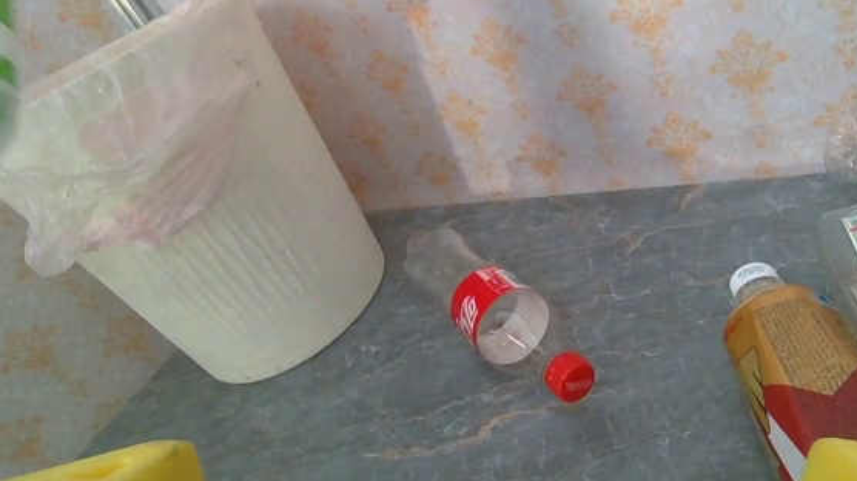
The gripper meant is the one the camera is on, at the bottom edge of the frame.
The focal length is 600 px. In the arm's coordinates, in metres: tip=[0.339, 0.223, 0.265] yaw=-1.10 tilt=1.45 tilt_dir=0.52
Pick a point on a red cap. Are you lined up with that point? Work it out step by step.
Red cap: pixel (571, 375)
Going straight down, the gripper lands: below the image
Gap right in the image: about -0.035 m
Gap up in the image: about 0.211 m
Image right, in the arm's axes = (cos(yaw), sin(yaw)) = (cos(-1.10), sin(-1.10)) = (0.454, -0.891)
Image up, in the arm's axes = (-sin(yaw), cos(yaw)) = (0.891, 0.454)
Move = gap right * image right + gap up * image up = -0.035 * (0.454, -0.891) + 0.211 * (0.891, 0.454) = (0.172, 0.127) m
Target = tip + move = (0.339, 0.223) + (0.172, 0.127) = (0.511, 0.350) m
Distance to move = sqrt(0.172^2 + 0.127^2) = 0.214 m
Lined up (within 0.02 m)? 0.214 >= 0.02, so no
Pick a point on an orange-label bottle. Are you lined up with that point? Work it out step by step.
Orange-label bottle: pixel (808, 393)
Going straight down, the gripper lands: below the image
Gap right in the image: about 0.081 m
Gap up in the image: about 0.136 m
Image right, in the arm's axes = (cos(yaw), sin(yaw)) = (cos(-1.10), sin(-1.10)) = (0.454, -0.891)
Image up, in the arm's axes = (-sin(yaw), cos(yaw)) = (0.891, 0.454)
Move = gap right * image right + gap up * image up = 0.081 * (0.454, -0.891) + 0.136 * (0.891, 0.454) = (0.158, -0.010) m
Target = tip + move = (0.339, 0.223) + (0.158, -0.010) = (0.497, 0.213) m
Distance to move = sqrt(0.158^2 + (-0.010)^2) = 0.158 m
Lined up (within 0.02 m)? 0.158 >= 0.02, so no
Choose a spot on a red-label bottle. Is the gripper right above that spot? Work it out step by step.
Red-label bottle: pixel (497, 313)
Going straight down, the gripper lands: below the image
Gap right in the image: about -0.079 m
Gap up in the image: about 0.270 m
Image right, in the arm's axes = (cos(yaw), sin(yaw)) = (cos(-1.10), sin(-1.10)) = (0.454, -0.891)
Image up, in the arm's axes = (-sin(yaw), cos(yaw)) = (0.891, 0.454)
Move = gap right * image right + gap up * image up = -0.079 * (0.454, -0.891) + 0.270 * (0.891, 0.454) = (0.205, 0.193) m
Target = tip + move = (0.339, 0.223) + (0.205, 0.193) = (0.544, 0.416) m
Distance to move = sqrt(0.205^2 + 0.193^2) = 0.282 m
Lined up (within 0.02 m)? 0.282 >= 0.02, so no
